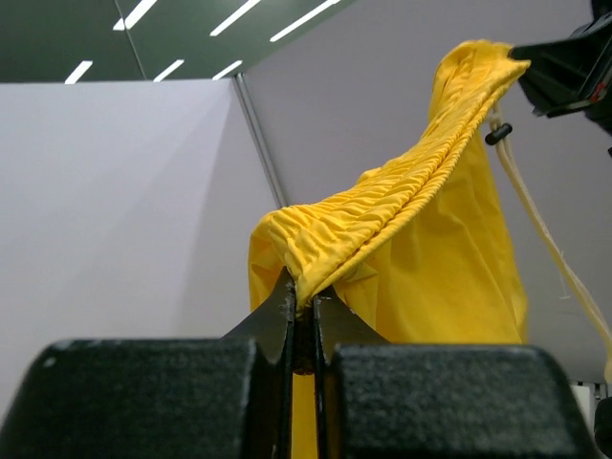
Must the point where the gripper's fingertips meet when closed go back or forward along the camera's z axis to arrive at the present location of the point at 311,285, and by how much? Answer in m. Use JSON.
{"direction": "back", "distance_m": 0.035}

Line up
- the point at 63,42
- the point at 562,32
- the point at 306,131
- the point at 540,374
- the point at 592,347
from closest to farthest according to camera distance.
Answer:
the point at 540,374
the point at 562,32
the point at 592,347
the point at 306,131
the point at 63,42

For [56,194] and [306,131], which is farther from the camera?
[306,131]

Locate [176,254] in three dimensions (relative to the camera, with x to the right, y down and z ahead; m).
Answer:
(-0.299, 0.058, 0.864)

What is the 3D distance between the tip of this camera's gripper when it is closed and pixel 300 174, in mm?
951

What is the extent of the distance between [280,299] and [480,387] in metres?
0.08

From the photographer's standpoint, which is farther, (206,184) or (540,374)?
(206,184)

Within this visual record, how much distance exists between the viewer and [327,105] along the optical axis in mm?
966

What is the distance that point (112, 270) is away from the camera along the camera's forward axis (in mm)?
750

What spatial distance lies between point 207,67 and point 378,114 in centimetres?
305.6

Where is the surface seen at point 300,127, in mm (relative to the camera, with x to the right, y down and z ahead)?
(-14, -283, 1034)

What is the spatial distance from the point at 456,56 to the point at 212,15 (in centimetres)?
314.3

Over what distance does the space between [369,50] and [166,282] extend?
0.70 metres

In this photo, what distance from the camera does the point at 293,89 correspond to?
101.2 centimetres

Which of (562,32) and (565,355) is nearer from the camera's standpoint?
(562,32)

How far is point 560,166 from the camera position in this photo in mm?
713

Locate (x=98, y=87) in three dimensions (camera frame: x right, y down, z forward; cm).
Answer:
(-43.4, -29.9, 78.3)

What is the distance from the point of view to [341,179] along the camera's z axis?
3.312 feet

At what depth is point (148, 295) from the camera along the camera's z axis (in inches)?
31.41

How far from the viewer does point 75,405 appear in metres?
0.03

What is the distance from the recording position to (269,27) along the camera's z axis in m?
3.25

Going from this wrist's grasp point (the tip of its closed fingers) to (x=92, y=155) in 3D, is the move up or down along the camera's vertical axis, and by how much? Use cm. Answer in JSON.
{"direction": "up", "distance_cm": 16.8}

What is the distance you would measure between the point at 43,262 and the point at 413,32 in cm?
85.7

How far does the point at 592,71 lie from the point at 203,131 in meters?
0.83

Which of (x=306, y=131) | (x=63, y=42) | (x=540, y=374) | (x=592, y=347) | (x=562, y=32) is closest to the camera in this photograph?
(x=540, y=374)

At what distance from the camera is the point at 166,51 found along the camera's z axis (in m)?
3.14

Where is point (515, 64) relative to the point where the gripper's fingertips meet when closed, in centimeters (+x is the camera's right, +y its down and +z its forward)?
(19.1, -16.6, 18.2)
